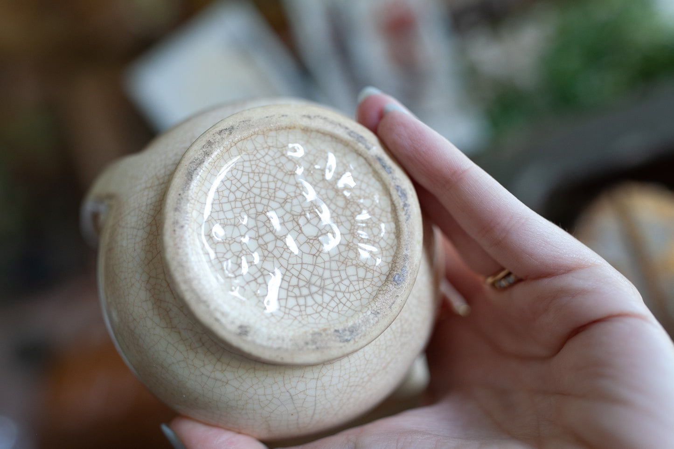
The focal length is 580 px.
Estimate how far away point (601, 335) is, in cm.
15.5
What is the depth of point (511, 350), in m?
0.189
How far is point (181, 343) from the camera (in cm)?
15.1
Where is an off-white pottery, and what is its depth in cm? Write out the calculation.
Position in the image: (263, 268)
Opposite edges: (112, 166), (408, 365)
Span in the image = √((408 − 112)² + (365 − 166)²) = 357 px
Real span ≈ 9.6 cm
Depth = focal length × real span / span in the image = 580 × 9.6 / 357 = 15.6 cm
